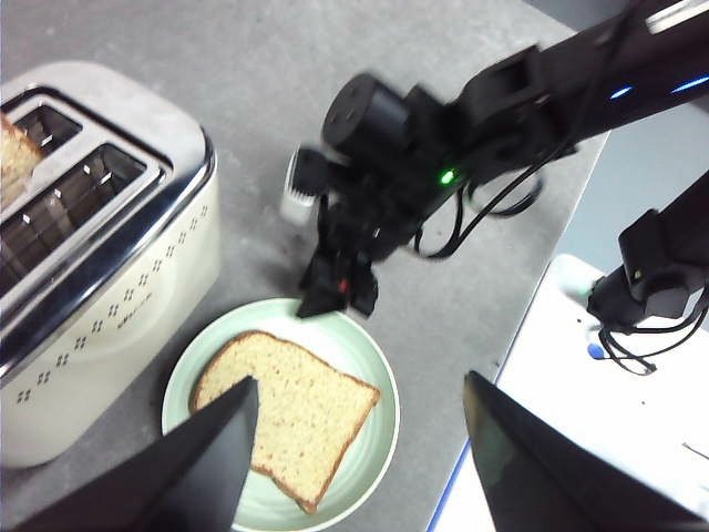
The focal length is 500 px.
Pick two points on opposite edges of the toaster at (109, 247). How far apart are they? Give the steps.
True size ~ 25.7 cm
Edges: (109, 70), (109, 405)
Size in pixels = 405 - 70 = 335 px
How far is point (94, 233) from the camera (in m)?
0.305
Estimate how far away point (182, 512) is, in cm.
8.2
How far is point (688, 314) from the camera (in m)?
0.548
